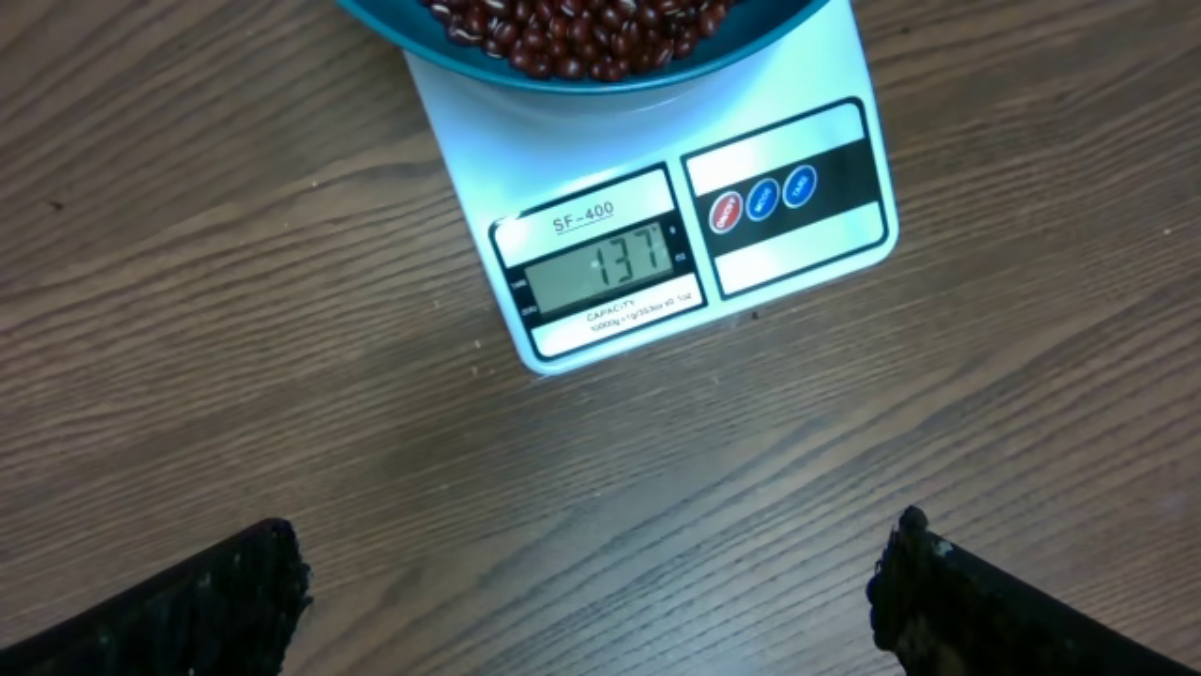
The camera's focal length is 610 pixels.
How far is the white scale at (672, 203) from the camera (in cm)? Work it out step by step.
Real size ~ 15.2 cm
Edges: (467, 219), (874, 108)
Apparent size = sqrt((874 - 467)**2 + (219 - 108)**2) = 422 px
Depth = focal length * real size / apparent size = 610 * 15.2 / 422 = 22.0 cm
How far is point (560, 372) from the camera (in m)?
0.251
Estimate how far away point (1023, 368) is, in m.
0.258
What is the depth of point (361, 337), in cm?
24.5
